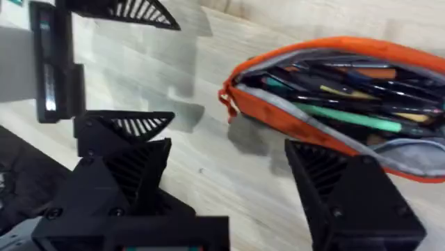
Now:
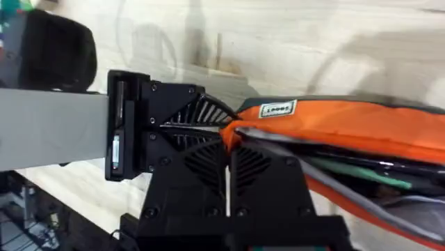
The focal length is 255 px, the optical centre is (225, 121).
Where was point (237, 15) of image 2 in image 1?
out of view
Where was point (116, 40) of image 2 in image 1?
out of view
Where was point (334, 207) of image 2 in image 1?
hidden
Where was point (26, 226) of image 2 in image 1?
out of view
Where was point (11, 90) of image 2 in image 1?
out of view
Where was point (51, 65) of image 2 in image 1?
out of view
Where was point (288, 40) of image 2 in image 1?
out of view
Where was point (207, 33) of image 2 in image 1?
out of view
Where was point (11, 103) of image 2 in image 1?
out of view
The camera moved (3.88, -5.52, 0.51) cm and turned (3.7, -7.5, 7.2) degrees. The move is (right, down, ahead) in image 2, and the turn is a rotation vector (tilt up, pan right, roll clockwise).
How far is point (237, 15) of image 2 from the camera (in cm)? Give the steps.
Same point in image 1: out of view, so can't triangulate
Depth: about 30.8 cm
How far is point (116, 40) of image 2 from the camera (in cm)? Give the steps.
Same point in image 1: out of view, so can't triangulate
Depth: about 41.1 cm
